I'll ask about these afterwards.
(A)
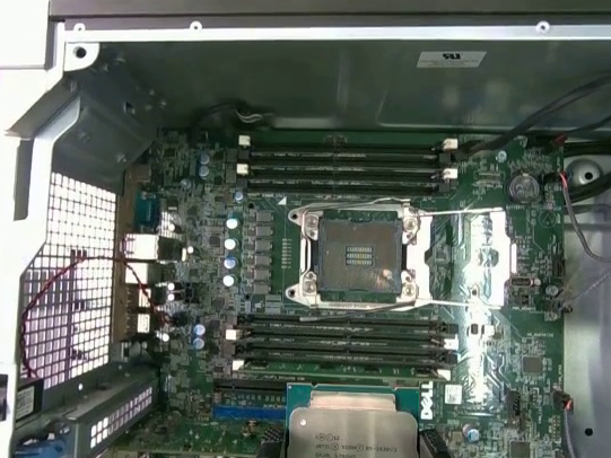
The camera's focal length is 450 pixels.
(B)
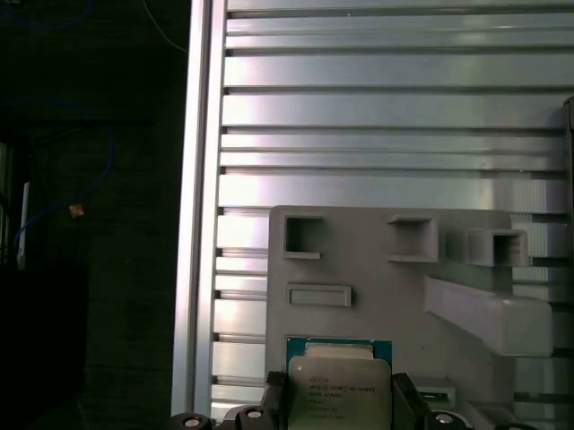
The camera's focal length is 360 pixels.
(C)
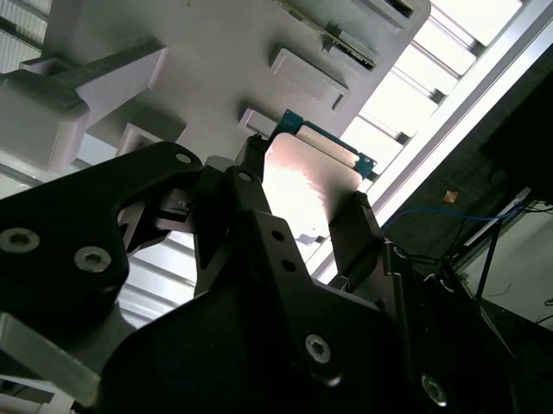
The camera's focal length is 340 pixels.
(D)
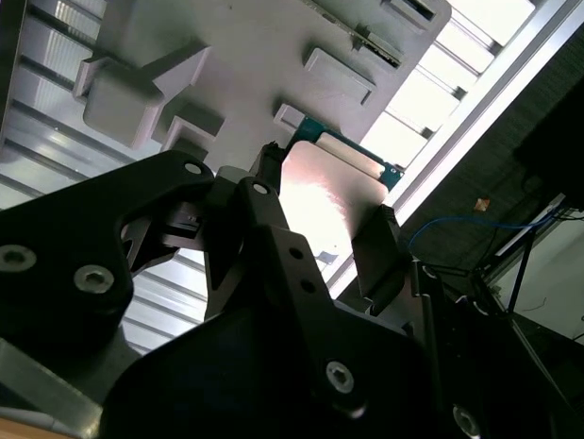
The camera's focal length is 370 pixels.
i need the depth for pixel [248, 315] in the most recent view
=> About 76 millimetres.
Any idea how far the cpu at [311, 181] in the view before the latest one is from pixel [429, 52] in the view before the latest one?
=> Roughly 163 millimetres.
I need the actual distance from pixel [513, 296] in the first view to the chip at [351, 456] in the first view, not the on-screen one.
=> They're about 216 millimetres apart.
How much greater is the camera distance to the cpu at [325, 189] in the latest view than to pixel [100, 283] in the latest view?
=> 87 millimetres behind.
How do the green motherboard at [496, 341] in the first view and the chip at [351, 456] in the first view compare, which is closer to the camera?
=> That's the chip.
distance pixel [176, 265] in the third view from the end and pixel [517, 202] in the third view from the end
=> Somewhere around 1033 millimetres.
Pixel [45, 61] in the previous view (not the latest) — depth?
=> It's 221 millimetres away.
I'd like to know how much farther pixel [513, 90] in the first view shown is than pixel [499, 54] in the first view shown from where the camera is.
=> Depth difference is 49 millimetres.
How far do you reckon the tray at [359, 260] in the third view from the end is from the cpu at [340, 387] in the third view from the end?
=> ~202 millimetres
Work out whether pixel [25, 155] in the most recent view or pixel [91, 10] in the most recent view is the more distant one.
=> My answer is pixel [25, 155] in the most recent view.
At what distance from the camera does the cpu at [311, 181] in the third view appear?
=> Roughly 151 millimetres.
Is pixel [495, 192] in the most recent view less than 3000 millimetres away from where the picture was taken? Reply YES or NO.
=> YES.
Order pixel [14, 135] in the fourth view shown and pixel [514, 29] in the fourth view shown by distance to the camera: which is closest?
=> Looks like pixel [514, 29] in the fourth view shown.
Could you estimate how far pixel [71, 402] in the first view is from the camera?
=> Looks like 233 millimetres.
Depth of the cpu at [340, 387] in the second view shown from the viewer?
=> Looks like 124 millimetres.
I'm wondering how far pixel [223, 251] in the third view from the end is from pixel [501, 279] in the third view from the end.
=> I'd say 253 millimetres.
